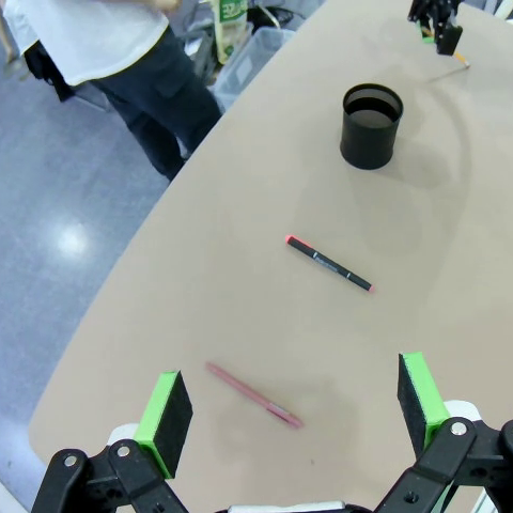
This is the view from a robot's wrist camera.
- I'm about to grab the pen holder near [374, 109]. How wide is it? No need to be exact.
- Somewhere near 7 cm.
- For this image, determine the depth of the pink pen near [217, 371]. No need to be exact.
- Roughly 48 cm from the viewpoint.
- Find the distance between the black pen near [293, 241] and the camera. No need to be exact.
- Estimated at 53 cm.
